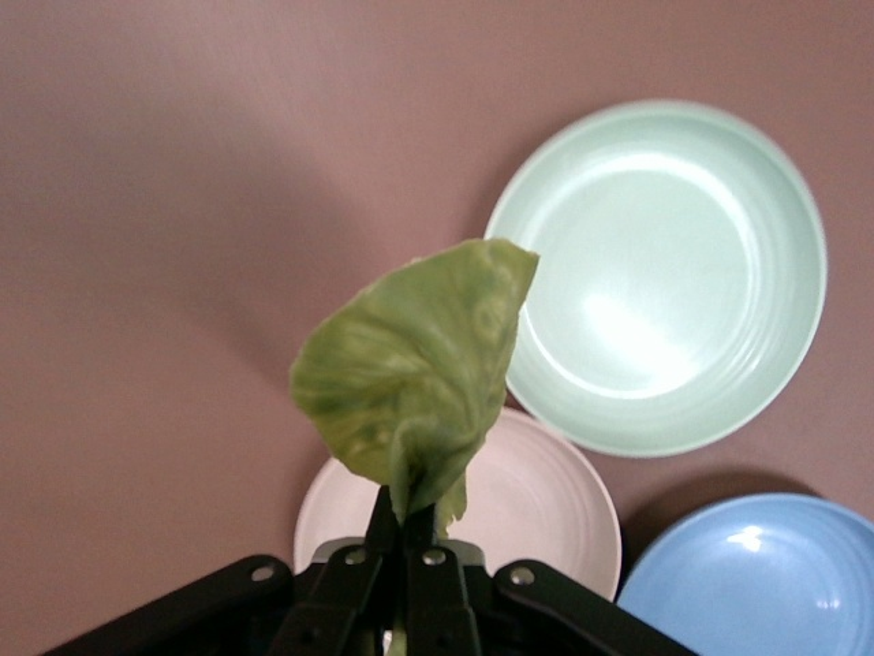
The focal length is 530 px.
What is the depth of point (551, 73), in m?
0.31
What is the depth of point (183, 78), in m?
0.30
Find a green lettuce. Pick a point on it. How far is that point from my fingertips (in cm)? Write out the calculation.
Where the fingertips would meet: pixel (408, 534), depth ≈ 16.4 cm
Green lettuce: pixel (399, 376), depth ≈ 13.6 cm
Forward = object depth - fingertip depth = 13.6 - 16.4 = -2.8 cm
Right of the fingertips ≈ 0.0 cm
Down from the fingertips ≈ -5.1 cm
Total distance = √(forward² + right² + down²) = √((-2.8)² + 0.0² + (-5.1)²) = 5.8 cm
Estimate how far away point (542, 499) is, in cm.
33.2
